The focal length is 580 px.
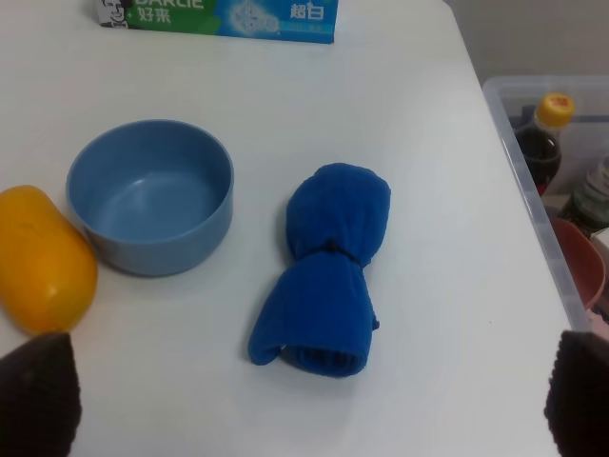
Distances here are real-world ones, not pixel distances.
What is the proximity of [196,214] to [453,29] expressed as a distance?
0.37 metres

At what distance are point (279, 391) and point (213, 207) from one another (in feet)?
0.51

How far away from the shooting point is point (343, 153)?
0.51 meters

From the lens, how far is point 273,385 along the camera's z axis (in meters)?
0.38

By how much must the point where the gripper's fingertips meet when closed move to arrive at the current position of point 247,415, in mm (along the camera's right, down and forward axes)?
(-40, 88, 248)

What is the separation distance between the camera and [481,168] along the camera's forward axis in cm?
51.2

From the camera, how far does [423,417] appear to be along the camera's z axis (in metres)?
0.38

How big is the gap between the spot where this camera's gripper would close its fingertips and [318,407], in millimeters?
268

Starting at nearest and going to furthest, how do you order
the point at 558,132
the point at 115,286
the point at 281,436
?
the point at 281,436, the point at 115,286, the point at 558,132

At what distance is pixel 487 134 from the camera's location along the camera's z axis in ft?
1.77

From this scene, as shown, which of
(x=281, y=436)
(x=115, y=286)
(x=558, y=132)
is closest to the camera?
(x=281, y=436)

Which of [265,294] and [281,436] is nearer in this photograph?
[281,436]

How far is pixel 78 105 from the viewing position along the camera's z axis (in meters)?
0.52

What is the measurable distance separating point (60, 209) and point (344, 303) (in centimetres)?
24.0

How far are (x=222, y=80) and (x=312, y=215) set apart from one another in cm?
21.7

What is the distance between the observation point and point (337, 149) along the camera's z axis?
0.52m

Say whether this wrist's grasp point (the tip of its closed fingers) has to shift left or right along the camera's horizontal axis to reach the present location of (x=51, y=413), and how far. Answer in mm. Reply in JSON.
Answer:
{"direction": "left", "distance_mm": 50}

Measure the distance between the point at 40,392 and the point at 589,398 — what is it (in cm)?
9.9

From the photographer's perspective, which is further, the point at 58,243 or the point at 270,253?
the point at 270,253

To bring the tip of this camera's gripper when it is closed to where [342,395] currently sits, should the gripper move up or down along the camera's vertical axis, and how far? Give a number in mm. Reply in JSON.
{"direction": "down", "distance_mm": 79}

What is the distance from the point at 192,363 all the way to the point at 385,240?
6.89 inches

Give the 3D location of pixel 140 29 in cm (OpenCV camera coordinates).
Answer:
(-16.7, -20.1, 58.8)

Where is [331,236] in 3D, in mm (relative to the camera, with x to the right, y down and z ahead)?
(17, 5, 396)

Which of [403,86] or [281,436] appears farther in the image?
[403,86]

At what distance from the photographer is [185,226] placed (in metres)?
0.45

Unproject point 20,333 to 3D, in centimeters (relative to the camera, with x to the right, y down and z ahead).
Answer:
(-19.0, 6.9, 38.9)

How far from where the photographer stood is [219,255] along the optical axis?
438 mm
